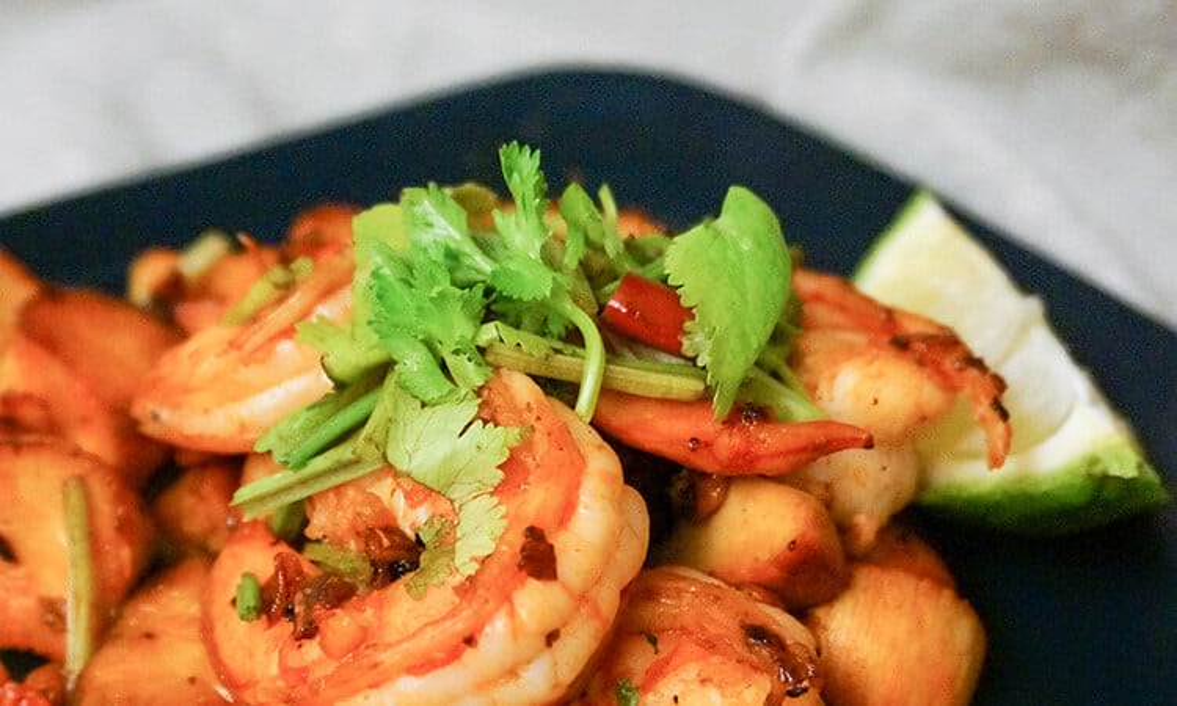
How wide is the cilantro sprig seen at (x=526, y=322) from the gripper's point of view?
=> About 4.5cm
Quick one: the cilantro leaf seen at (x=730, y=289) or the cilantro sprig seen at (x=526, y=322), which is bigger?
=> The cilantro sprig
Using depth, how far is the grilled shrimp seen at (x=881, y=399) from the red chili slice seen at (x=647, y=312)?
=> About 3.6cm
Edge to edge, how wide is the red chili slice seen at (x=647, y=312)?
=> About 0.8cm
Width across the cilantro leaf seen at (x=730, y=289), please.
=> About 1.6cm
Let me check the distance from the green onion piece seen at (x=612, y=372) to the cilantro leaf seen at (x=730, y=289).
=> About 1.9cm
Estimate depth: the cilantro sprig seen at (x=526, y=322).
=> About 25.3cm
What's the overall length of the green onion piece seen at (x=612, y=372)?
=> About 3.0cm
